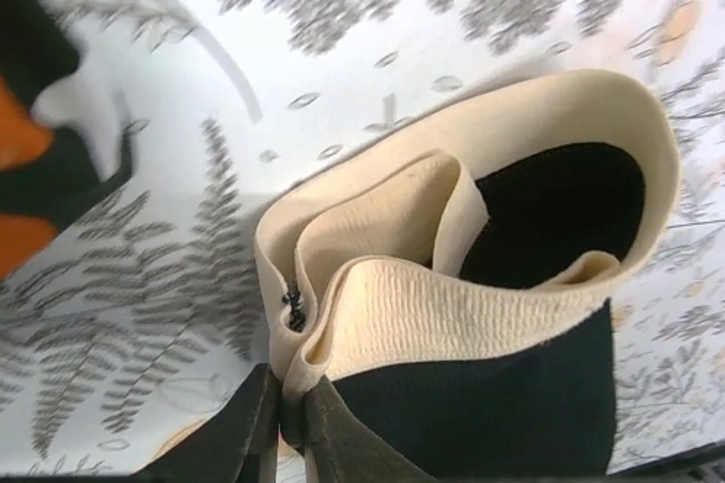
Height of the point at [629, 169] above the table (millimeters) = 23
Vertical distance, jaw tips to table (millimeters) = 26
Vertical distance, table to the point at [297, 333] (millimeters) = 32
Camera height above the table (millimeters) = 117
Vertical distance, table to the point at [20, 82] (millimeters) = 28
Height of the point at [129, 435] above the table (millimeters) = 0
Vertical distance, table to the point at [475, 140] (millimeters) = 0
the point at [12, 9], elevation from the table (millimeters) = 27
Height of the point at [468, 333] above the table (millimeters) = 36
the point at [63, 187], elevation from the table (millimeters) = 35
